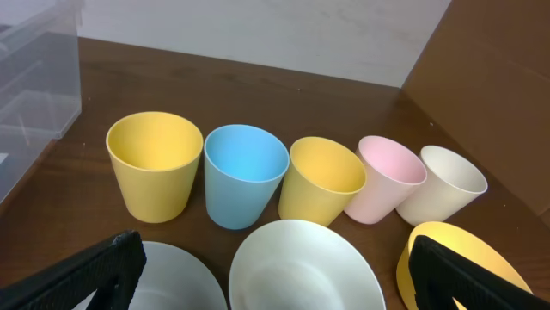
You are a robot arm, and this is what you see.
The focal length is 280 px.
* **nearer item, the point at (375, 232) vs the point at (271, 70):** the point at (375, 232)
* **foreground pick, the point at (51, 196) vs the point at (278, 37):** the point at (51, 196)
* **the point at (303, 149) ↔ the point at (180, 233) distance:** 5.7in
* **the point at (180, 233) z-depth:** 10.2in
